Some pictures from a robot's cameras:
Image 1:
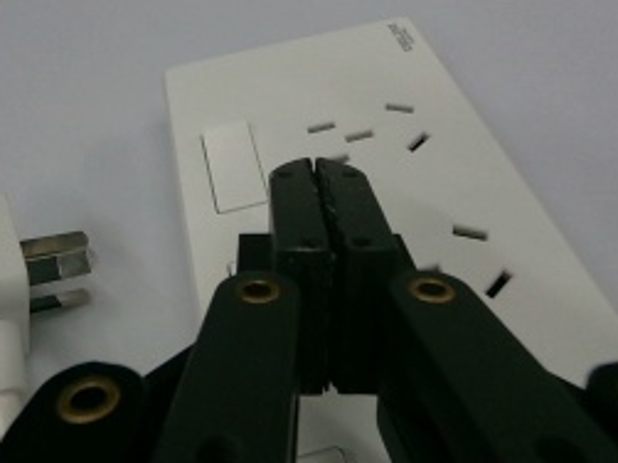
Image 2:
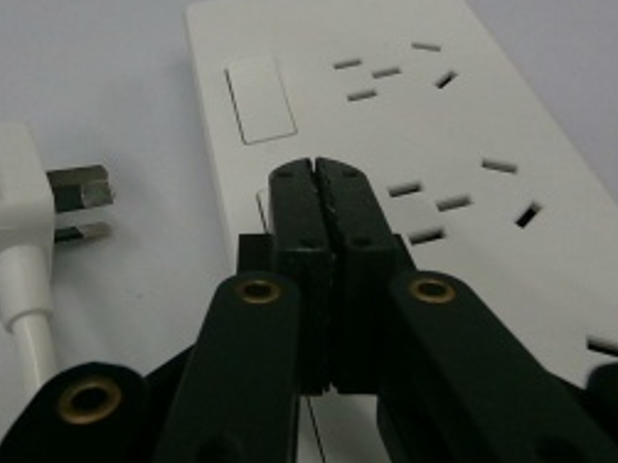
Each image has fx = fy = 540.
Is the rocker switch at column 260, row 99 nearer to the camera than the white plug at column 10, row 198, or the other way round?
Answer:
The white plug
